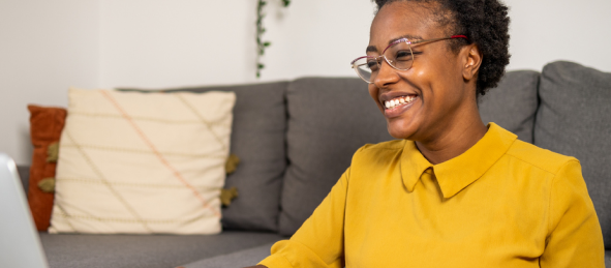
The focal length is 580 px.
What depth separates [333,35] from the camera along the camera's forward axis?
2.37 m

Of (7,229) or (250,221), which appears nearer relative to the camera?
(7,229)

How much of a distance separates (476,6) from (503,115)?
777 millimetres

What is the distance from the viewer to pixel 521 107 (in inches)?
67.4

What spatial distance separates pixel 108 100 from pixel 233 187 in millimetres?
530

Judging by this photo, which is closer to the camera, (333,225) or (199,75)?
(333,225)

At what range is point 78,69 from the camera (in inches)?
104

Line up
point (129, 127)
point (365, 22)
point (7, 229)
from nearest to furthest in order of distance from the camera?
point (7, 229), point (129, 127), point (365, 22)

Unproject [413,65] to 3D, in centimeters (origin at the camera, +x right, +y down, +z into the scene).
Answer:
(18, -11, 96)

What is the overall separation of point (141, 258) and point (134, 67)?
1444mm

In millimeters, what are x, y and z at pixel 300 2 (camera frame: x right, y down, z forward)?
(-22, -554, 2448)

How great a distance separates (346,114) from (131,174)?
28.8 inches

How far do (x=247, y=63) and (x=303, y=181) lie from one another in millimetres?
831

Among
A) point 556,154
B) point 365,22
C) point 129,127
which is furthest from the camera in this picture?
point 365,22

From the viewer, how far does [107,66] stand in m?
2.81

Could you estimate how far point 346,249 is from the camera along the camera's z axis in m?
1.04

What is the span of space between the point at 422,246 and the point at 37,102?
199 centimetres

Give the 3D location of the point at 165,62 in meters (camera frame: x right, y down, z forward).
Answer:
(-0.66, -0.34, 2.71)

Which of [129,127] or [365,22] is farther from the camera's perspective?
[365,22]

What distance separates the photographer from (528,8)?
202 cm

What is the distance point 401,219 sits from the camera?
0.96 meters

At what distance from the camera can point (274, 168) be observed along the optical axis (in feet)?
6.74

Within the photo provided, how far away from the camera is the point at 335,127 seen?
75.1 inches
